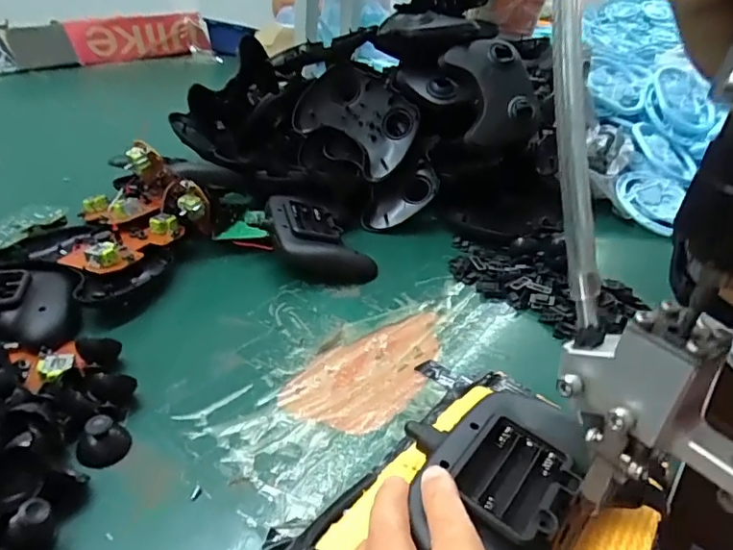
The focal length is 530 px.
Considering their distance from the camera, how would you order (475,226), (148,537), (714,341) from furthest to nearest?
(475,226)
(148,537)
(714,341)

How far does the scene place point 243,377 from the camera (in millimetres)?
349

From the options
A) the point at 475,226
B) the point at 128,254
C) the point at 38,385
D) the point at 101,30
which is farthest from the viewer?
the point at 101,30

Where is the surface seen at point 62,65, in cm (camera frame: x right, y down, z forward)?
(-54.0, -37.1, 94.9)

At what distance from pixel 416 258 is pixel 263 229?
0.144 m

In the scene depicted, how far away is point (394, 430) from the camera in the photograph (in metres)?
0.321

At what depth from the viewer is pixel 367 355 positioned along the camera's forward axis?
0.381 m

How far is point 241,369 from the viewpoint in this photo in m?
0.355

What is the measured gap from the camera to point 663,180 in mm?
663

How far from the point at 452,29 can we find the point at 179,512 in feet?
1.726

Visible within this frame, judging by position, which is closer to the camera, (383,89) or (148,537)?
(148,537)

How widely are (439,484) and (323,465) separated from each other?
93mm

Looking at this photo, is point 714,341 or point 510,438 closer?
point 714,341

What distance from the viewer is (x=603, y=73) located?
2.497 feet

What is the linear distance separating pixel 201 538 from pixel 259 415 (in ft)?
0.264

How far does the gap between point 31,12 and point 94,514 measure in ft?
7.111

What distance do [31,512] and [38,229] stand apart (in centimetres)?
29.1

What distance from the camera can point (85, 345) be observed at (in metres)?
0.335

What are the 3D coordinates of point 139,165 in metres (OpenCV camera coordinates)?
(-0.197, -0.095, 0.463)

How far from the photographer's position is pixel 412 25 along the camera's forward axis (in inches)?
22.68

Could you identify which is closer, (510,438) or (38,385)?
(510,438)

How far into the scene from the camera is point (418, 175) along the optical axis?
0.566 m

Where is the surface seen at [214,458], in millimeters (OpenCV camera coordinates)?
(-84, 101, 294)
